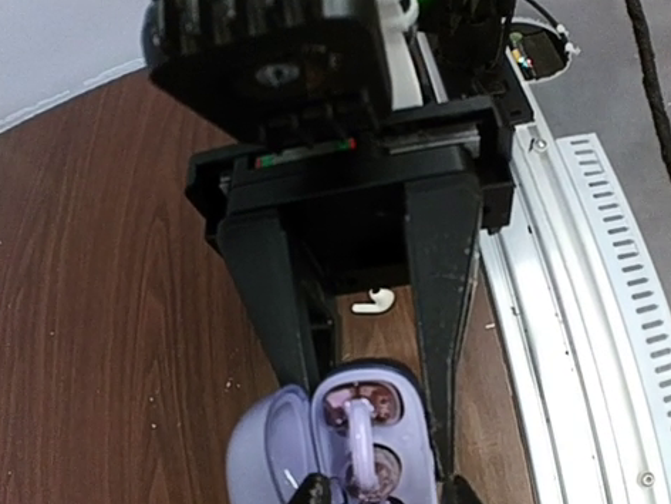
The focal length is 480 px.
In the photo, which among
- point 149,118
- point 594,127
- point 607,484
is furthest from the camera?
point 149,118

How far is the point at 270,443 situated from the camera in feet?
0.32

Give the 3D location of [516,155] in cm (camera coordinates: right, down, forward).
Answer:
(15.1, -8.1, 37.4)

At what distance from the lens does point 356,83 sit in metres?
0.08

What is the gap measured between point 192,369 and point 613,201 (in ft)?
1.19

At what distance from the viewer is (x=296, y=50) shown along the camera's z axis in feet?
0.21

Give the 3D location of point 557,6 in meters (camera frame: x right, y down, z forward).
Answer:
(0.242, -0.275, 0.443)

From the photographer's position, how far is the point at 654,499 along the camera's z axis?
0.24 metres

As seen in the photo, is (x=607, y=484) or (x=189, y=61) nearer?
(x=189, y=61)

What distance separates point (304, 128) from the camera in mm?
94

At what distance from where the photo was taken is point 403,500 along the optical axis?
0.340 ft

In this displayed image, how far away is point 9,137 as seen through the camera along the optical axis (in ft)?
2.00

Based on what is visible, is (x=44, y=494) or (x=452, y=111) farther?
(x=44, y=494)

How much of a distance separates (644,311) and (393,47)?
29.1 centimetres

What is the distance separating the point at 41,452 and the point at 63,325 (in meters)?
0.12

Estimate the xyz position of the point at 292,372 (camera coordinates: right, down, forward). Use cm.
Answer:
(-1.1, 3.0, 11.8)

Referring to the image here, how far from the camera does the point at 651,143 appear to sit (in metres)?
0.35

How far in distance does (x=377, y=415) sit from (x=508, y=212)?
84mm

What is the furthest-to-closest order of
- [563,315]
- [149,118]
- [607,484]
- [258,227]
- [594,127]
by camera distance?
[149,118] → [594,127] → [563,315] → [607,484] → [258,227]

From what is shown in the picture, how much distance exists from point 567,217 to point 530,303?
7.9cm

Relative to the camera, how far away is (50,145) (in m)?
0.56

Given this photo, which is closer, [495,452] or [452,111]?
[452,111]

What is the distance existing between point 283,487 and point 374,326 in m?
0.25
